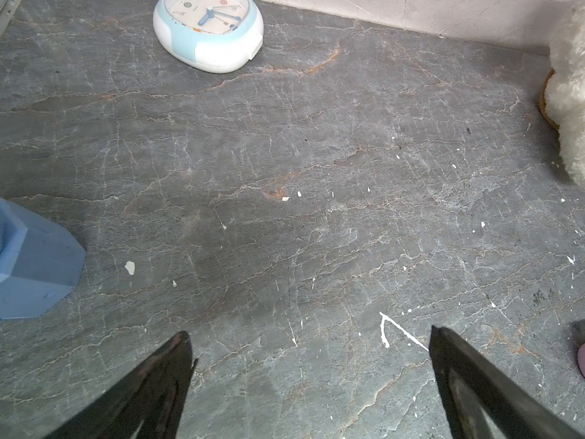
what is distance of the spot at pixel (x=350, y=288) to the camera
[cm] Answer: Around 21.2 cm.
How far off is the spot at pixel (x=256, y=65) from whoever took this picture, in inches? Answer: Its depth is about 11.0 in.
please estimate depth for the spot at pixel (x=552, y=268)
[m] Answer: That's 0.243 m.
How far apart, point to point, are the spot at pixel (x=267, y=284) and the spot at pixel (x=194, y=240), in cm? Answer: Roughly 6.8 cm.
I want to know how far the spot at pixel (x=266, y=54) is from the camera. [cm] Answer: It's about 28.8 cm away.
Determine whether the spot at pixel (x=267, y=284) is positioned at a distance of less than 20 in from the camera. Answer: yes
